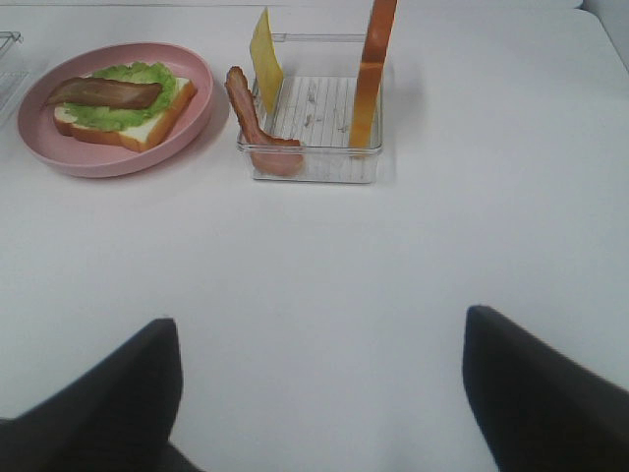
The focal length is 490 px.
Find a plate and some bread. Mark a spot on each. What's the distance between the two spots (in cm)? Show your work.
Plate: pixel (66, 154), depth ≈ 50.4 cm
Bread: pixel (144, 137), depth ≈ 49.1 cm
Difference across the image ≈ 8.5 cm
Depth difference = 50.4 − 49.1 = 1.3 cm
Straight-line distance = √(difference across the image² + depth difference²) = √(8.5² + 1.3²) = 8.6 cm
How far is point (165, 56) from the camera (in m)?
0.585
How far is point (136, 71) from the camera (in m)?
0.557
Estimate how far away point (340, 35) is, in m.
0.549
